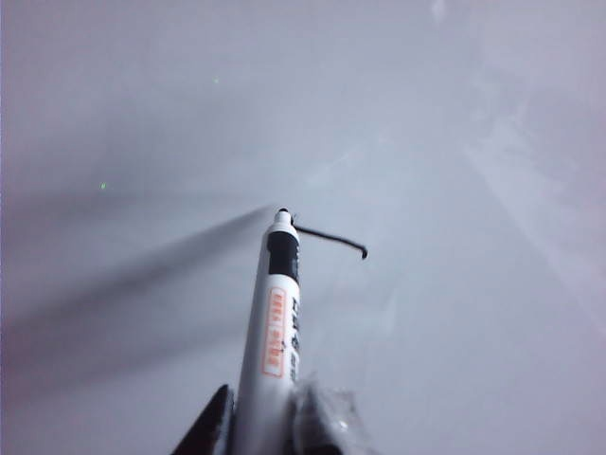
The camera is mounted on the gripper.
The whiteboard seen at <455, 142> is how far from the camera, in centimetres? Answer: I'd estimate 18.7 centimetres.
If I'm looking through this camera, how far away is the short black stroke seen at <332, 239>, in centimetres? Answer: Roughly 21.3 centimetres.
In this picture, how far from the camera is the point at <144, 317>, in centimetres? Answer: Roughly 25.4 centimetres from the viewpoint.
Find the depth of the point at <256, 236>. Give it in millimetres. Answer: It's 220 millimetres away.
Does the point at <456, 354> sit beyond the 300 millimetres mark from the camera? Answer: No.
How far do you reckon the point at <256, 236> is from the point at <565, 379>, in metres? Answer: 0.175 metres
